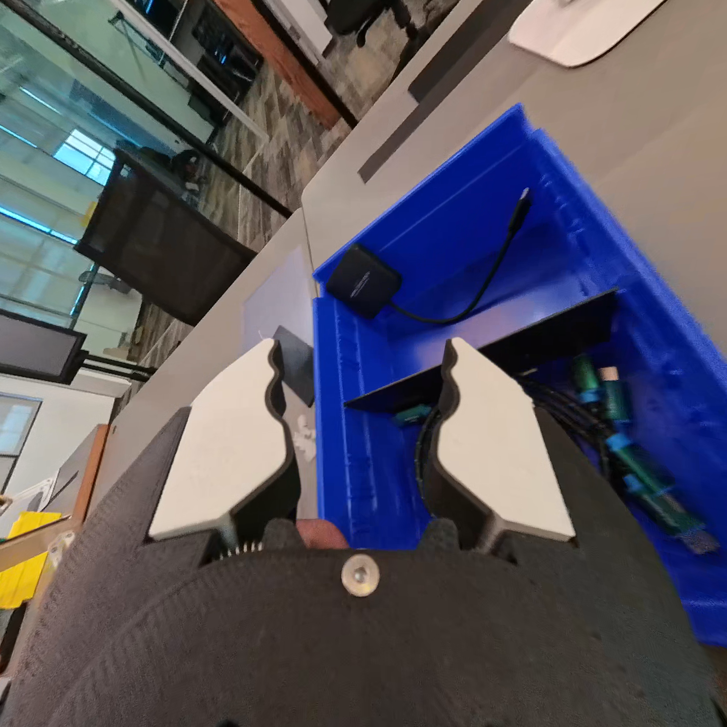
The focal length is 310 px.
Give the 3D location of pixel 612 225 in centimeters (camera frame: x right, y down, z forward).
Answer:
(11.7, -6.5, 14.3)

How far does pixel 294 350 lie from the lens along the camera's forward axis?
50.8cm

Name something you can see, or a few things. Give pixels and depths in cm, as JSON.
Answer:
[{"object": "switch", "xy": [364, 280], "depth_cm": 29.5}, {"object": "grey table", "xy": [629, 130], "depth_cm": 25.2}, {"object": "blue bin", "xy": [649, 393], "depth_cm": 18.9}, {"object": "black divider", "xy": [551, 338], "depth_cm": 19.6}]

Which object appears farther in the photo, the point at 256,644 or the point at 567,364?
the point at 567,364

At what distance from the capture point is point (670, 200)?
0.218 meters

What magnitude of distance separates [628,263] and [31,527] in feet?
5.751

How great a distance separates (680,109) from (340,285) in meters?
0.297

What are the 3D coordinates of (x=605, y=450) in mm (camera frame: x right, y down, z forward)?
(143, 51, 180)

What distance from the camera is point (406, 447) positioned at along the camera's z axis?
0.963 feet

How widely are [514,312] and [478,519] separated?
0.796 ft

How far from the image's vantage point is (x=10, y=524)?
10.314 ft

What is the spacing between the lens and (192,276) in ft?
3.532

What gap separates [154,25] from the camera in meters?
4.422

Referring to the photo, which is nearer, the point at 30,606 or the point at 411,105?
the point at 411,105

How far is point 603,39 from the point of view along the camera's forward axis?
0.289 metres

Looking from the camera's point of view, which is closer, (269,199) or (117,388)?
(269,199)

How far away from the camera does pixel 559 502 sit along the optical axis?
0.064 m

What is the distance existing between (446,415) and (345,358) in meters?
0.203
